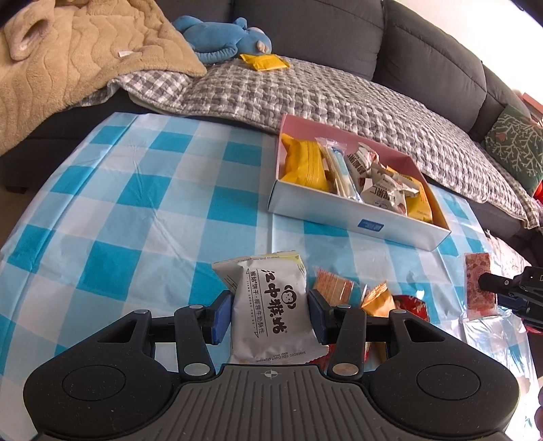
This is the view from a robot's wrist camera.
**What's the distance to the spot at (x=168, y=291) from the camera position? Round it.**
20 centimetres

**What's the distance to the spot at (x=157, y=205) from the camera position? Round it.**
26 centimetres

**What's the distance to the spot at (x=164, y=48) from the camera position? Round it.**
41 centimetres

